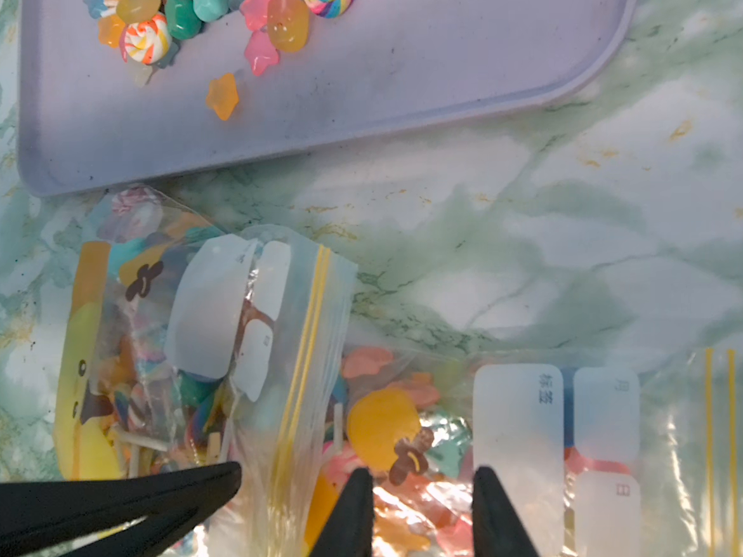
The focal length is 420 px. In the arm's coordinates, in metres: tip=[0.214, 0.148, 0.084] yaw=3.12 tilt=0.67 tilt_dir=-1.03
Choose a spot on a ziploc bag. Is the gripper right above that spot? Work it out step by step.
Ziploc bag: pixel (591, 436)
Where the gripper would land: (472, 424)
Error right in the image: about 0.036 m
Error up in the image: about 0.000 m
Image right, in the arm's axes = (cos(yaw), sin(yaw)) = (cos(3.12), sin(3.12)) = (-1.000, 0.022)
Image up, in the arm's axes = (-sin(yaw), cos(yaw)) = (-0.022, -1.000)
Move = error right * image right + error up * image up = 0.036 * (-1.000, 0.022) + 0.000 * (-0.022, -1.000) = (-0.036, 0.001) m
Target = tip + move = (0.214, 0.148) + (-0.036, 0.001) = (0.178, 0.149) m
Length of the move = sqrt((-0.036)^2 + 0.001^2) = 0.036 m
Lined up (within 0.02 m)? 0.036 >= 0.02, so no
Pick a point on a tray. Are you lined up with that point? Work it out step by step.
Tray: pixel (485, 21)
Where the gripper would land: (472, 424)
Error right in the image: about 0.002 m
Error up in the image: about 0.143 m
Image right, in the arm's axes = (cos(yaw), sin(yaw)) = (cos(3.12), sin(3.12)) = (-1.000, 0.022)
Image up, in the arm's axes = (-sin(yaw), cos(yaw)) = (-0.022, -1.000)
Move = error right * image right + error up * image up = 0.002 * (-1.000, 0.022) + 0.143 * (-0.022, -1.000) = (-0.005, -0.143) m
Target = tip + move = (0.214, 0.148) + (-0.005, -0.143) = (0.209, 0.005) m
Length of the move = sqrt((-0.005)^2 + (-0.143)^2) = 0.143 m
Lined up (within 0.02 m)? 0.143 >= 0.02, so no
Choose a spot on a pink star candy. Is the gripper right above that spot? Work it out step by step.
Pink star candy: pixel (253, 7)
Where the gripper would land: (472, 424)
Error right in the image: about -0.115 m
Error up in the image: about 0.175 m
Image right, in the arm's axes = (cos(yaw), sin(yaw)) = (cos(3.12), sin(3.12)) = (-1.000, 0.022)
Image up, in the arm's axes = (-sin(yaw), cos(yaw)) = (-0.022, -1.000)
Move = error right * image right + error up * image up = -0.115 * (-1.000, 0.022) + 0.175 * (-0.022, -1.000) = (0.111, -0.178) m
Target = tip + move = (0.214, 0.148) + (0.111, -0.178) = (0.325, -0.030) m
Length of the move = sqrt(0.111^2 + (-0.178)^2) = 0.210 m
Lined up (within 0.02 m)? 0.210 >= 0.02, so no
